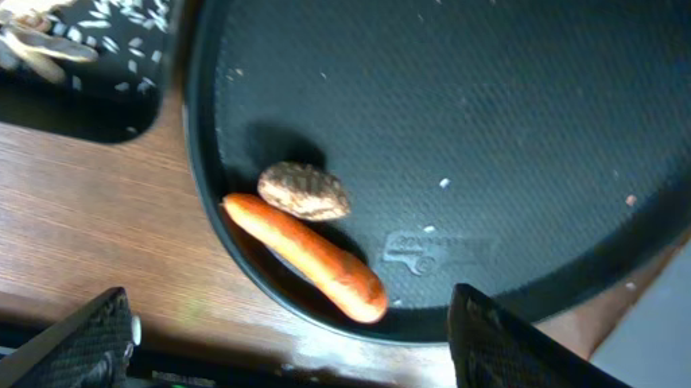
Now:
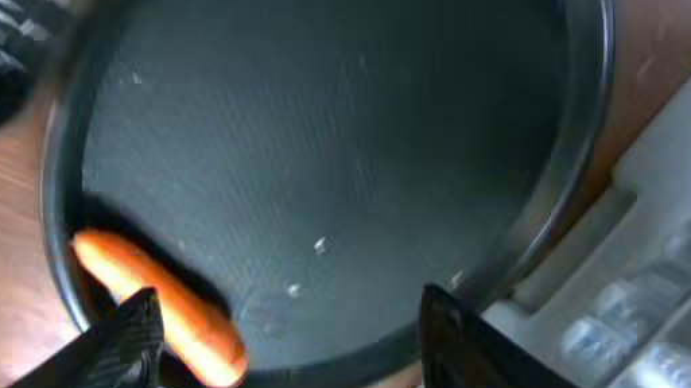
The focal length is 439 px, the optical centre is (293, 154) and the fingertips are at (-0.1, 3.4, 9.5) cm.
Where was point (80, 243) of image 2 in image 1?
[227, 204]
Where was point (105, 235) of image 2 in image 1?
[245, 196]
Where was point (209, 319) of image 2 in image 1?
[343, 264]
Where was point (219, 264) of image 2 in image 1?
[352, 213]
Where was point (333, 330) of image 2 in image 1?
[489, 267]
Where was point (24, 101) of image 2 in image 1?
[160, 108]
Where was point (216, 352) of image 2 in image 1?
[354, 291]
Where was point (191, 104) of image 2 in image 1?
[288, 81]
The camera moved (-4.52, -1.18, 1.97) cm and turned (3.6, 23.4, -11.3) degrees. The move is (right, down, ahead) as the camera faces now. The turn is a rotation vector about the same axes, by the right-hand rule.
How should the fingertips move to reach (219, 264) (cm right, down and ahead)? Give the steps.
In image 1: (352, 213)
Lens distortion: small
With the camera's turn undone = (352, 213) rotated by (-3.6, -23.4, 11.3) degrees = (153, 237)
Disparity in x = 153 - 219 = -66 px
Pixels from centre = 153 - 293 = -140 px
Depth = (focal length * move right - pixels from centre * move ahead) / disparity = (439 * (-4.52) - (-140) * 1.97) / (-66) = (-1984.28 - (-275.8)) / (-66) = -1708.48 / (-66) = 25.9 cm
Right of the camera = (x - centre x) * depth / focal length = (219 - 293) * 25.9 / 439 = -4.4 cm
Down from the camera = (y - centre y) * depth / focal length = (264 - 154) * 25.9 / 439 = 6.5 cm
From the fingertips = (right, down, depth) - fingertips = (-4.4, 6.5, 25.9) - (-0.1, 3.4, 9.5) = (-4.3, 3.1, 16.4) cm
Is that point where the fingertips would close? no
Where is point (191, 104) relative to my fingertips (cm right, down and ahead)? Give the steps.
In image 1: (288, 81)
Lens distortion: small
With the camera's turn undone = (288, 81) rotated by (-3.6, -23.4, 11.3) degrees = (113, 86)
Disparity in x = 113 - 191 = -78 px
Pixels from centre = 113 - 293 = -180 px
Depth = (focal length * move right - pixels from centre * move ahead) / disparity = (439 * (-4.52) - (-180) * 1.97) / (-78) = (-1984.28 - (-354.6)) / (-78) = -1629.68 / (-78) = 20.9 cm
Right of the camera = (x - centre x) * depth / focal length = (191 - 293) * 20.9 / 439 = -4.9 cm
Down from the camera = (y - centre y) * depth / focal length = (104 - 154) * 20.9 / 439 = -2.4 cm
From the fingertips = (right, down, depth) - fingertips = (-4.9, -2.4, 20.9) - (-0.1, 3.4, 9.5) = (-4.8, -5.8, 11.4) cm
Is that point where the fingertips would close? no
